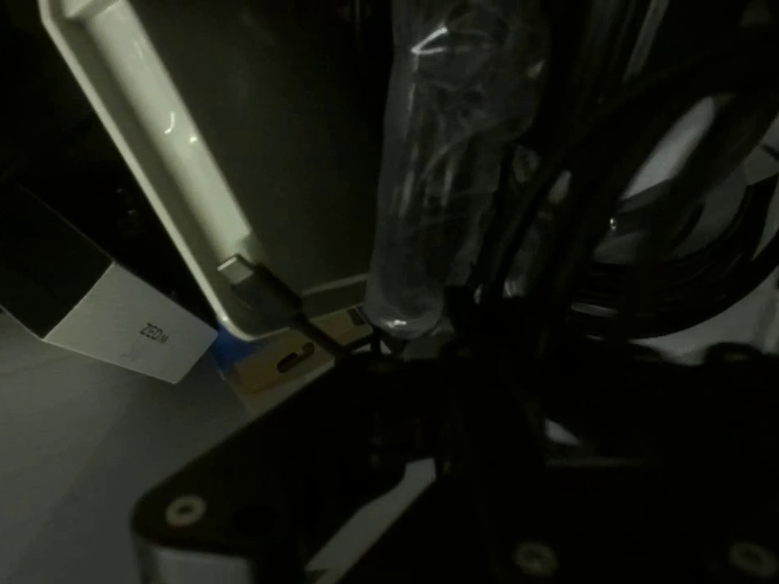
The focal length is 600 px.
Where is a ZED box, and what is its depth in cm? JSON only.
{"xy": [131, 325], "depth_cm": 30.3}
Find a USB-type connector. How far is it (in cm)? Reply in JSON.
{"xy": [264, 293], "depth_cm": 16.7}
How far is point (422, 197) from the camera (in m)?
0.149
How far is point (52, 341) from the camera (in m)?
0.258
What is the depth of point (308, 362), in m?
0.390
